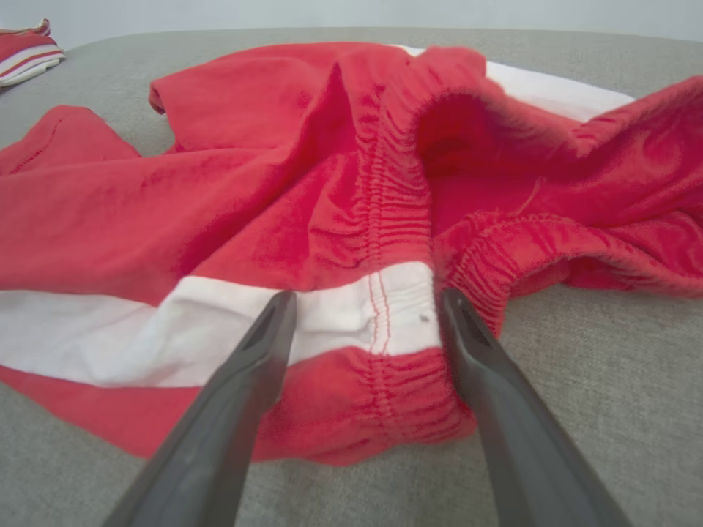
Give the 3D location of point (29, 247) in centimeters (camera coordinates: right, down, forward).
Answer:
(-13.3, -0.6, 15.6)

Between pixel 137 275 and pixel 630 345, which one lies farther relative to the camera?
pixel 137 275

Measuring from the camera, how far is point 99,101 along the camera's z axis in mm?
297

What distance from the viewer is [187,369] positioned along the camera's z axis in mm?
123

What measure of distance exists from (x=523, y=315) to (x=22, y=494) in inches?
7.27

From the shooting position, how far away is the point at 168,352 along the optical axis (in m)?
0.121

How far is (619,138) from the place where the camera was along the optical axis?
0.108 meters

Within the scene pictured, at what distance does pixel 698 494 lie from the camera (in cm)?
7.8

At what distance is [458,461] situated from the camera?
96mm

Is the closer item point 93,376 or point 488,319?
point 488,319

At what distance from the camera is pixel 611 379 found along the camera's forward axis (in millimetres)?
99

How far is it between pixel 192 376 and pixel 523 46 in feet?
0.978

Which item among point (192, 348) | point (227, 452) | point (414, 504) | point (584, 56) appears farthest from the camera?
point (584, 56)

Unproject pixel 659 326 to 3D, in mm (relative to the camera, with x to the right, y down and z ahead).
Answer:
(99, 20, 105)

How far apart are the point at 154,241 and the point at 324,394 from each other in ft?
0.277

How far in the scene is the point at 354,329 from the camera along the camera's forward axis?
10.1 centimetres

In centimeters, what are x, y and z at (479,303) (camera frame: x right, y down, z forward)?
(3.9, 1.2, 10.5)

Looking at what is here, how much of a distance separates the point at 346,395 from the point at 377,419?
1.0cm

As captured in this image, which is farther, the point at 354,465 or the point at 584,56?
the point at 584,56

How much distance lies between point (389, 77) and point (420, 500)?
0.385ft

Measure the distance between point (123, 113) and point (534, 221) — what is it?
28.6 centimetres

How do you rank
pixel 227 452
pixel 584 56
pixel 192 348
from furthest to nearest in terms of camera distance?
1. pixel 584 56
2. pixel 192 348
3. pixel 227 452

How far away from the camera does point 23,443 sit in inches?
5.19
